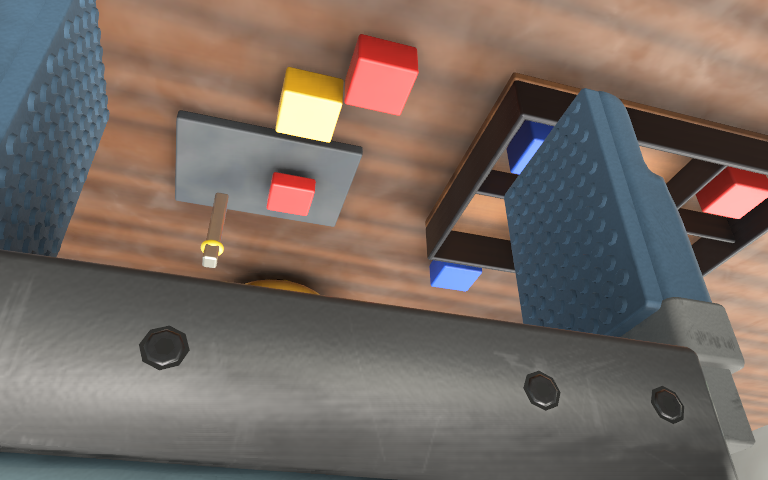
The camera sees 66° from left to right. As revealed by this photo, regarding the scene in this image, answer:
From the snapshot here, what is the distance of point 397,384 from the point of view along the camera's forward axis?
0.07 metres

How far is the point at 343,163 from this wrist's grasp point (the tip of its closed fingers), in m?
0.34

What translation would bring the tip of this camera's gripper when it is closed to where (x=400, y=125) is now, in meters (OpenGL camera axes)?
(0.022, 0.057, -0.323)

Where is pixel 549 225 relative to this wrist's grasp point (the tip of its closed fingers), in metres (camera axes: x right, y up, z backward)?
(0.045, -0.026, 0.000)

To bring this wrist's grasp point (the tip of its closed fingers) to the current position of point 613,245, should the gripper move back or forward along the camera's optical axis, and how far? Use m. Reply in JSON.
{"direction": "back", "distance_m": 0.022}

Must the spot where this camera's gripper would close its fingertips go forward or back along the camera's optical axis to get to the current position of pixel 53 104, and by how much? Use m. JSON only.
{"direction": "back", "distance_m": 0.033}

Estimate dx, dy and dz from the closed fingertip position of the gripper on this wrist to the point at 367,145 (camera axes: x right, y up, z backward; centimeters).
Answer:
(-0.3, 4.5, -34.1)

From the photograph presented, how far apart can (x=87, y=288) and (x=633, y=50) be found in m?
0.41

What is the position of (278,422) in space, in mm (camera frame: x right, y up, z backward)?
(-11, -18, -60)

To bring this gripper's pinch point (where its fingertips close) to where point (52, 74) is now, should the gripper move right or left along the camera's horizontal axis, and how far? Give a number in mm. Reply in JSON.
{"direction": "left", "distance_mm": 42}

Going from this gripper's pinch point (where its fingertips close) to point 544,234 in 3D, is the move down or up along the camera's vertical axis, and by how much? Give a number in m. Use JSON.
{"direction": "down", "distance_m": 0.028}

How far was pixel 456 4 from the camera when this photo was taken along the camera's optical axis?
36.8 centimetres

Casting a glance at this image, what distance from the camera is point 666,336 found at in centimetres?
9.3

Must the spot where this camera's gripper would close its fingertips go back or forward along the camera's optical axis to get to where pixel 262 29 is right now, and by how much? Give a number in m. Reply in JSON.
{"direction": "forward", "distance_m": 0.254}

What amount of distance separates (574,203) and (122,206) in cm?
49.2

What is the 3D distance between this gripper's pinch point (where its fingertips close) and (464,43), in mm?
289

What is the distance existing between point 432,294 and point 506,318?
110 millimetres

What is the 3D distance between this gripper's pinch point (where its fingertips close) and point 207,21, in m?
0.29

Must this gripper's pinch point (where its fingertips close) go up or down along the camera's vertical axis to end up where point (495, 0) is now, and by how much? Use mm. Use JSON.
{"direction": "up", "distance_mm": 118}

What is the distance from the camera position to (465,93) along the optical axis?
0.43m
